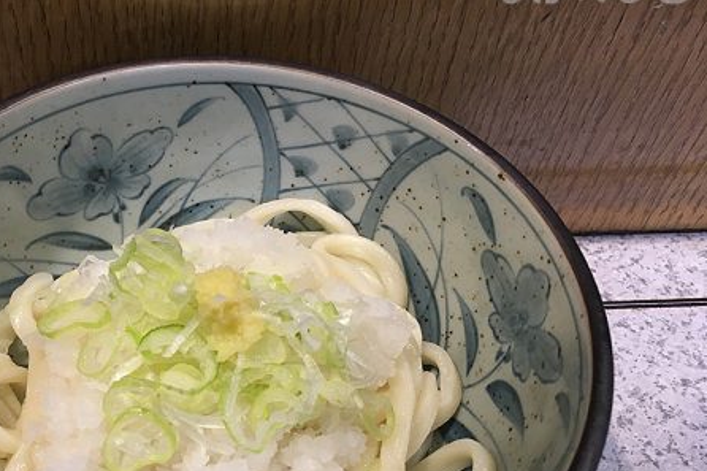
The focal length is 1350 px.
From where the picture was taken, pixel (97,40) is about 0.364 meters away.
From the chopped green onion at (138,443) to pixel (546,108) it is 0.163 meters.
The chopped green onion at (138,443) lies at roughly 0.310 meters from the camera.
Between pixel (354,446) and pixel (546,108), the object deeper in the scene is pixel (546,108).
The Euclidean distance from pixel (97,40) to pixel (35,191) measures 0.044 meters.
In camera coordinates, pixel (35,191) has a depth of 0.365 meters.
